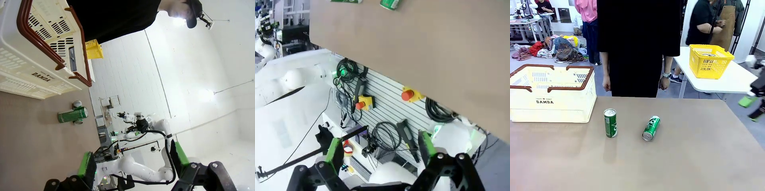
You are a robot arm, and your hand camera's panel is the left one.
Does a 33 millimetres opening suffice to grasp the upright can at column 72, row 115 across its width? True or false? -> False
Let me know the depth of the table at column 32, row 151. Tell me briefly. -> Roughly 343 millimetres from the viewpoint.
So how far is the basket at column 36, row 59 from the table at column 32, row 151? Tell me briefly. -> Looks like 294 millimetres.
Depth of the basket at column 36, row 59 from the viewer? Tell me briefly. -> 201 millimetres from the camera.
